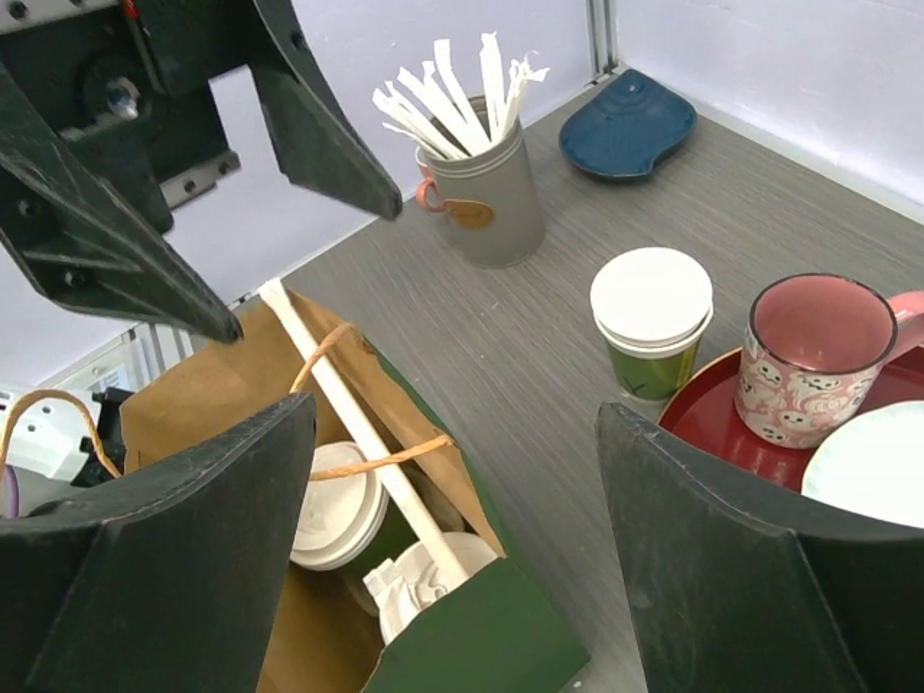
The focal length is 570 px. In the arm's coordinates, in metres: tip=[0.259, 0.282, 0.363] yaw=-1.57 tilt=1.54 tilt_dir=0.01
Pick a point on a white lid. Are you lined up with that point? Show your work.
White lid: pixel (653, 292)
Where the gripper would land if lowered vertically: (581, 653)
Error right in the image ~ 0.092 m
Error up in the image ~ 0.218 m
Image right, in the arm's axes = (cos(yaw), sin(yaw)) = (cos(-1.57), sin(-1.57)) = (0.001, -1.000)
Image up, in the arm's axes = (-sin(yaw), cos(yaw)) = (1.000, 0.001)
Move = error right * image right + error up * image up = 0.092 * (0.001, -1.000) + 0.218 * (1.000, 0.001) = (0.218, -0.092) m
New position = tip + move = (0.259, 0.282) + (0.218, -0.092) = (0.477, 0.190) m
Length of the move = sqrt(0.218**2 + (-0.092)**2) = 0.237 m
Lined up (within 0.02 m)? 0.237 >= 0.02, so no
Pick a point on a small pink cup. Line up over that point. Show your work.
Small pink cup: pixel (823, 332)
Where the gripper would land if lowered vertically: (581, 653)
Error right in the image ~ 0.194 m
Error up in the image ~ 0.165 m
Image right, in the arm's axes = (cos(yaw), sin(yaw)) = (cos(-1.57), sin(-1.57)) = (0.001, -1.000)
Image up, in the arm's axes = (-sin(yaw), cos(yaw)) = (1.000, 0.001)
Move = error right * image right + error up * image up = 0.194 * (0.001, -1.000) + 0.165 * (1.000, 0.001) = (0.165, -0.194) m
New position = tip + move = (0.259, 0.282) + (0.165, -0.194) = (0.424, 0.088) m
Length of the move = sqrt(0.165**2 + (-0.194)**2) = 0.255 m
Lined up before the move (within 0.02 m)? 0.255 >= 0.02, so no
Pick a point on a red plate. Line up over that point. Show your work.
Red plate: pixel (700, 415)
Where the gripper would land if lowered vertically: (581, 653)
Error right in the image ~ 0.123 m
Error up in the image ~ 0.177 m
Image right, in the arm's axes = (cos(yaw), sin(yaw)) = (cos(-1.57), sin(-1.57)) = (0.001, -1.000)
Image up, in the arm's axes = (-sin(yaw), cos(yaw)) = (1.000, 0.001)
Move = error right * image right + error up * image up = 0.123 * (0.001, -1.000) + 0.177 * (1.000, 0.001) = (0.177, -0.123) m
New position = tip + move = (0.259, 0.282) + (0.177, -0.123) = (0.436, 0.159) m
Length of the move = sqrt(0.177**2 + (-0.123)**2) = 0.216 m
Lined up before the move (within 0.02 m)? 0.216 >= 0.02, so no
